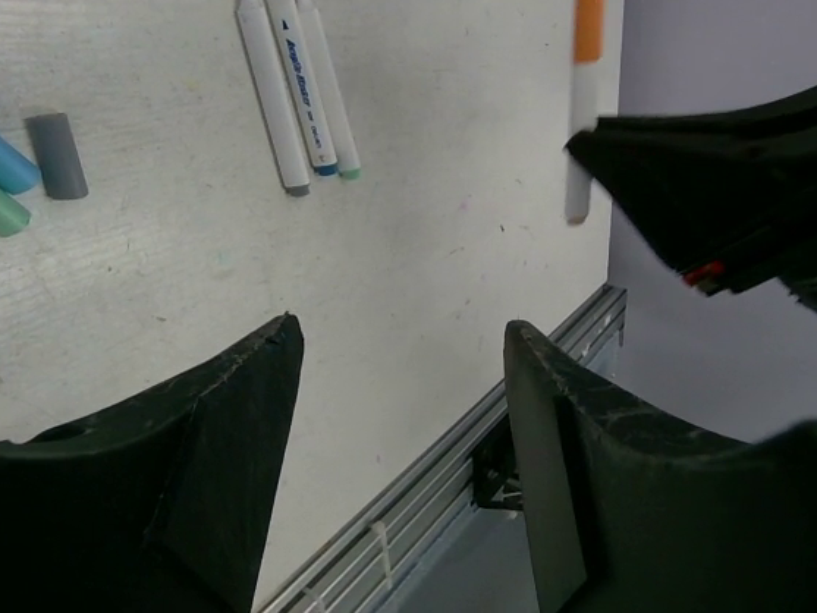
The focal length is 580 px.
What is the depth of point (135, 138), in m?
0.234
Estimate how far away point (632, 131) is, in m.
0.274
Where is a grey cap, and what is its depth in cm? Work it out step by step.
Location: (49, 129)
Opposite edges: (45, 115), (69, 198)
Span in the image = sqrt((69 - 45)^2 + (198 - 115)^2) = 86 px
Physical span ≈ 3.0 cm
Distance = focal length * physical span / span in the image = 580 * 3.0 / 86 = 20.2 cm
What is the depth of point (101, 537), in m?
0.061
